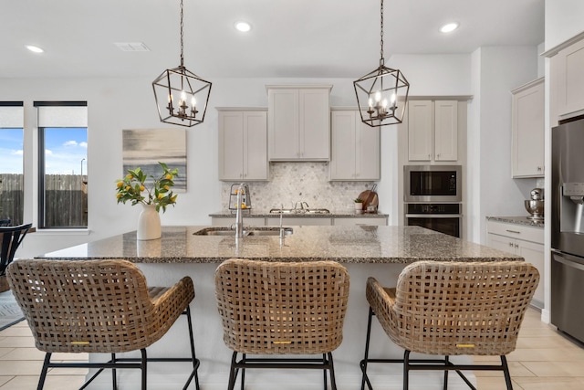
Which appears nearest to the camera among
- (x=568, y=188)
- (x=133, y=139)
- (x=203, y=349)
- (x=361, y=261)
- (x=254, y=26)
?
(x=361, y=261)

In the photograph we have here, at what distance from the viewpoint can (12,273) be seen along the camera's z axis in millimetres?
1283

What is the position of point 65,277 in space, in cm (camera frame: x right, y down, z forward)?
(-89, 32, 126)

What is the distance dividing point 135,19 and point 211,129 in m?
1.83

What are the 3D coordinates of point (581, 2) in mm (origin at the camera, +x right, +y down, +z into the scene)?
(2258, -1501, 2516)

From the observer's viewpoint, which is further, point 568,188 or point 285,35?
point 285,35

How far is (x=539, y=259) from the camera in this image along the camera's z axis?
3.04 m

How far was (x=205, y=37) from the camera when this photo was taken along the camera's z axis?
11.7 feet

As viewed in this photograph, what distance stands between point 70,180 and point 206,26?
3.39m

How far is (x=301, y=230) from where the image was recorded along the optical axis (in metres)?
2.46

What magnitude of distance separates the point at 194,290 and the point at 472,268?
1.47 metres

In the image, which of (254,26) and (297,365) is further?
(254,26)

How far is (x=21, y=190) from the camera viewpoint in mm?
4902

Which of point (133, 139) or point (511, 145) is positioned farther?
point (133, 139)

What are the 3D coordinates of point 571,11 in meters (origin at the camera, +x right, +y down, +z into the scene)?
(2.26, -1.48, 2.61)

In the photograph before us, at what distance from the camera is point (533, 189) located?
145 inches

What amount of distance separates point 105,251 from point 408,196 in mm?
3425

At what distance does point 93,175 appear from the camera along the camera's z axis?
480 centimetres

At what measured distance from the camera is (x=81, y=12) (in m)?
3.08

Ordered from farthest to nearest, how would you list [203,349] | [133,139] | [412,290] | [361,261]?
[133,139] → [203,349] → [361,261] → [412,290]

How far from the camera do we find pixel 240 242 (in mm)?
1945

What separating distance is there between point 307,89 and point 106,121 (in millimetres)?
3006

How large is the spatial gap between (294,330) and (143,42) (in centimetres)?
371
